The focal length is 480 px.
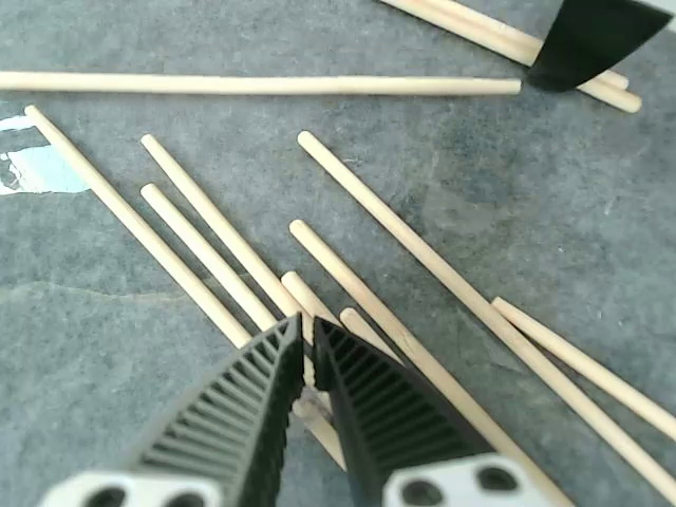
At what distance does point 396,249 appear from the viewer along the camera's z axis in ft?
0.506

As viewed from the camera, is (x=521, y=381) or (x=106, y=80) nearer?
(x=521, y=381)

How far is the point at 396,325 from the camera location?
147 millimetres

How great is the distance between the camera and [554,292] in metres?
0.152

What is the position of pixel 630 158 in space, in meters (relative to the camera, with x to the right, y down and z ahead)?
(0.101, -0.033, 0.164)

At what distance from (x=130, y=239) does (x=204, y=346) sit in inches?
1.67

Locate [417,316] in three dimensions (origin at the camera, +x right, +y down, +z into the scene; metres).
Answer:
(0.025, 0.019, 0.149)

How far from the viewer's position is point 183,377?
14.2 cm

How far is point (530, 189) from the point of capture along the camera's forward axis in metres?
0.161

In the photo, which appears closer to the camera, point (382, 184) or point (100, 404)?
point (100, 404)

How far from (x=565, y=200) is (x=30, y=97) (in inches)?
7.31

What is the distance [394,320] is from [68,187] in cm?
11.4

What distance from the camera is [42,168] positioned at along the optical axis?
0.158m

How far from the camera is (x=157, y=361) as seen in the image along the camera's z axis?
14.3 cm

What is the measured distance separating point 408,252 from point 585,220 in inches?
2.37

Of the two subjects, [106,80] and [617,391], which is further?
[106,80]

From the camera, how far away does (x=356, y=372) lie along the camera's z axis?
10.3 cm

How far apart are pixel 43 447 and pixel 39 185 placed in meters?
0.081

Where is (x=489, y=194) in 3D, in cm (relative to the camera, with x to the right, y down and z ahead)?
(5.1, -2.0, 16.0)

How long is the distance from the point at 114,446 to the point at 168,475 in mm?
77

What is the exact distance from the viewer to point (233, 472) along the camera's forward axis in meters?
0.077
